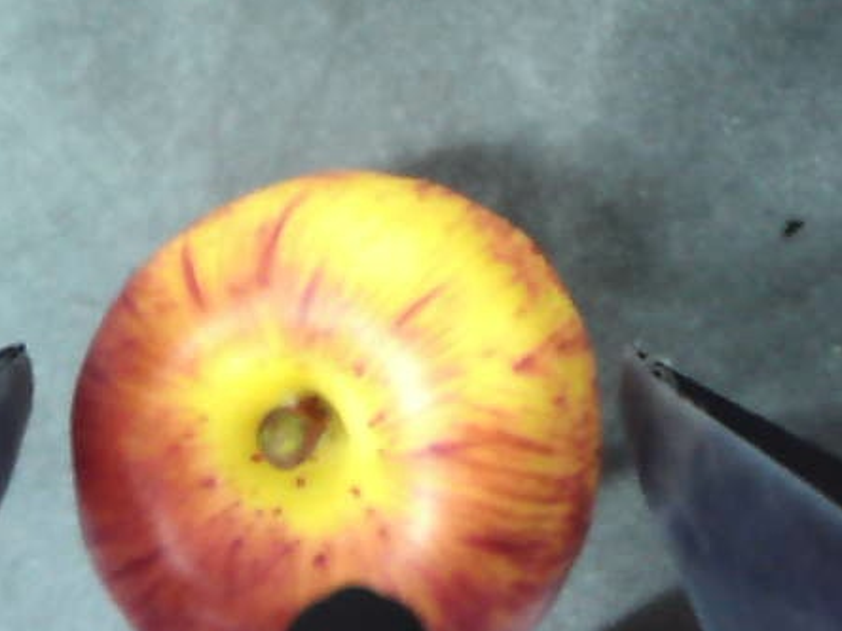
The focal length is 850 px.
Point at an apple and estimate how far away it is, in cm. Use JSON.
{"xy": [342, 414], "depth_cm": 10.0}
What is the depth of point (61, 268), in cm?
17.3
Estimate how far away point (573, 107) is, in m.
0.153
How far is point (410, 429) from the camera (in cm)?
9.6
